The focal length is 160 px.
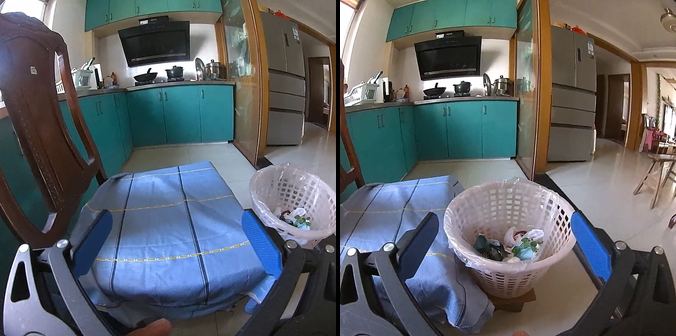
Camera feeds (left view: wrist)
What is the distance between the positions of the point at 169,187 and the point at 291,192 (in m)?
0.385

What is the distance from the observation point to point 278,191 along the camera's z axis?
387 millimetres

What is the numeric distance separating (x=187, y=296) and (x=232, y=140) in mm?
1929

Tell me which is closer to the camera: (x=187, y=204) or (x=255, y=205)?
(x=255, y=205)

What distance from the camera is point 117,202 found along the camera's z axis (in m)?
0.414

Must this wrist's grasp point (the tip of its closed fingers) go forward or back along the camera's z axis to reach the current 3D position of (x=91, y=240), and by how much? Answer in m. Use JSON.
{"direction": "back", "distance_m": 0.052}

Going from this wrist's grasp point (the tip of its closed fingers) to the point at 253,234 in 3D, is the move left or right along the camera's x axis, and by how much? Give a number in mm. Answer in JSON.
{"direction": "right", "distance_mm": 50}

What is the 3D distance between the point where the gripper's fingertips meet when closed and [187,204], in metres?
0.253

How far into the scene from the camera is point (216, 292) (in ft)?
0.633

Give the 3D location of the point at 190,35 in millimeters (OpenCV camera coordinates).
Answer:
(293, -1866, 1656)

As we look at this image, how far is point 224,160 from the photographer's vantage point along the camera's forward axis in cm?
148.5

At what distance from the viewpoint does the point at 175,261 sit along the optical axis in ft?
0.793

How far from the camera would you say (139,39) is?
4.885ft

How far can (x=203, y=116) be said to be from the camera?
1726 millimetres

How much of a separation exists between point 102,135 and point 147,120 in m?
0.775

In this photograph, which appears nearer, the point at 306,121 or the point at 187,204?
the point at 187,204

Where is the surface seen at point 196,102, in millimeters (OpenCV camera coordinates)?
(310, -736, 1654)

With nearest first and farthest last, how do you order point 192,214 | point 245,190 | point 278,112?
point 192,214 → point 245,190 → point 278,112

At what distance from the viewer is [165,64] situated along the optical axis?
1.827m

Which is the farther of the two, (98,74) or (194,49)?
(194,49)

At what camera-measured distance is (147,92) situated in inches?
63.53

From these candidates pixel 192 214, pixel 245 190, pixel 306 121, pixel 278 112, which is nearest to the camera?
pixel 192 214

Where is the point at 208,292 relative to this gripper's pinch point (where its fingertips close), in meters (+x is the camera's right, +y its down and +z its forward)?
(0.057, 0.170, 0.063)

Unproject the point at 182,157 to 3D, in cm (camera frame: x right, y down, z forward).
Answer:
(14.7, -11.1, 163.1)

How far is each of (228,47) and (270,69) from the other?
603 mm

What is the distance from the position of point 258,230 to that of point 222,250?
0.199m

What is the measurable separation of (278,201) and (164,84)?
1.599 meters
